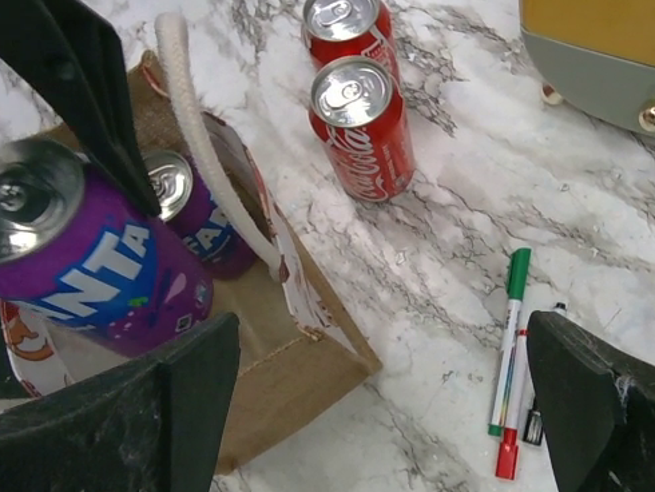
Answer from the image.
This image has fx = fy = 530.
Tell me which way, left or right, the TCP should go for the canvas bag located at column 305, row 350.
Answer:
Left.
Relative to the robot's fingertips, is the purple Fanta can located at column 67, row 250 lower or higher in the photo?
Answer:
Higher.
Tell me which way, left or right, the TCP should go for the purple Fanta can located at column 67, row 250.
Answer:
Left.
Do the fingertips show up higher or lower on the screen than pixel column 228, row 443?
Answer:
Higher.
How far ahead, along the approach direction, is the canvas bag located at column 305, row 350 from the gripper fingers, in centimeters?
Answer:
5.5cm.
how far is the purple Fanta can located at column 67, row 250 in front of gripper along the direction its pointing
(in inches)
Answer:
1.7in.
